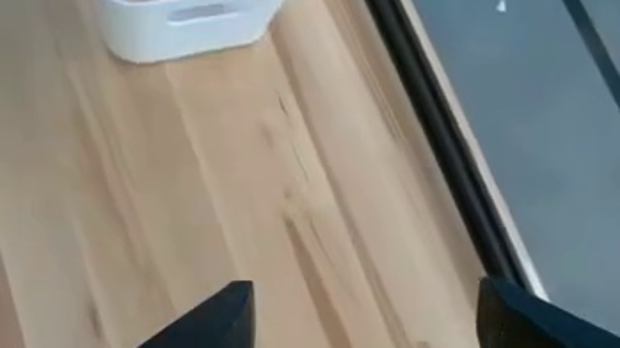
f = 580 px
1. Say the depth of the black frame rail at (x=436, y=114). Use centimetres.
47.1
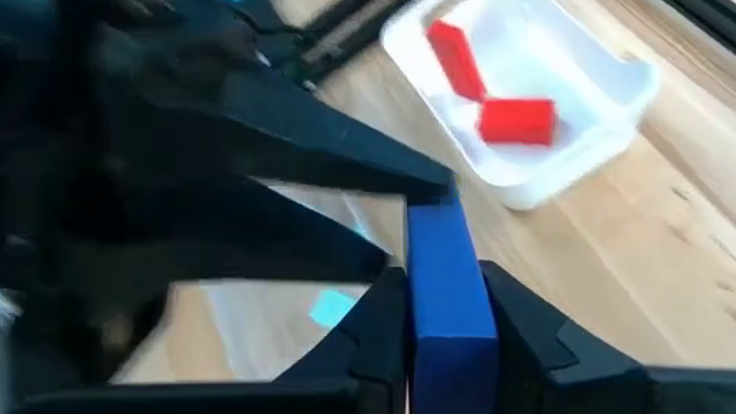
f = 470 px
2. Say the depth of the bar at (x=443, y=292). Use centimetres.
8.5
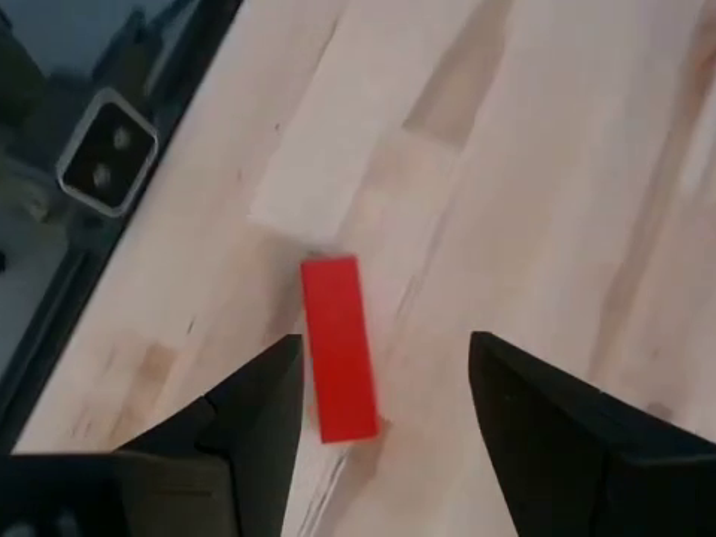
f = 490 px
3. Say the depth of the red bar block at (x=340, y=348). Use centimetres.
20.4
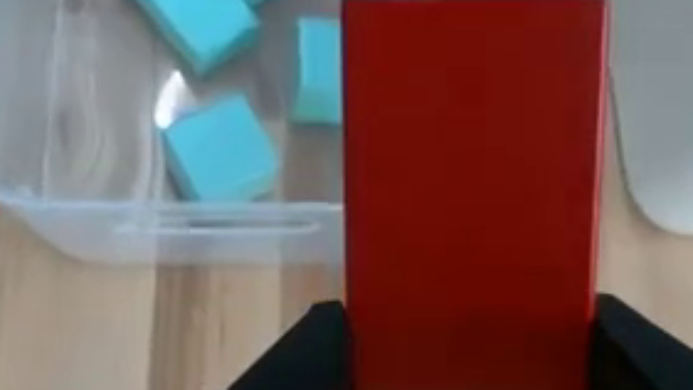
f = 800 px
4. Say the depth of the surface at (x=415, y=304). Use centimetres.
9.6
